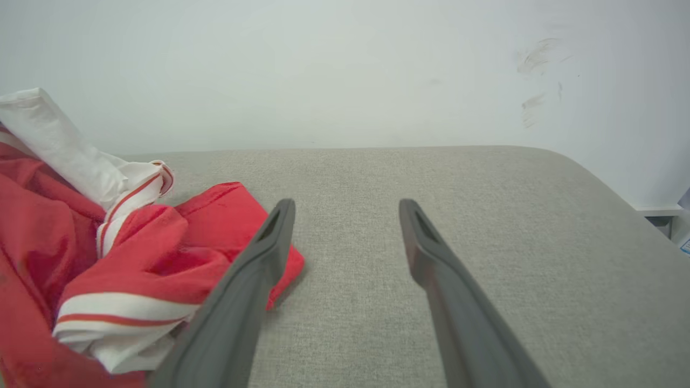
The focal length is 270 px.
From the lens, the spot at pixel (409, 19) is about 0.473 m away.
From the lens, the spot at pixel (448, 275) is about 0.073 m away.
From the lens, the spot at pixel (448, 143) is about 0.602 m away.
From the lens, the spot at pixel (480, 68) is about 0.511 m away.
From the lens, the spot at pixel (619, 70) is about 0.490 m away.
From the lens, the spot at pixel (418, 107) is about 0.562 m away.
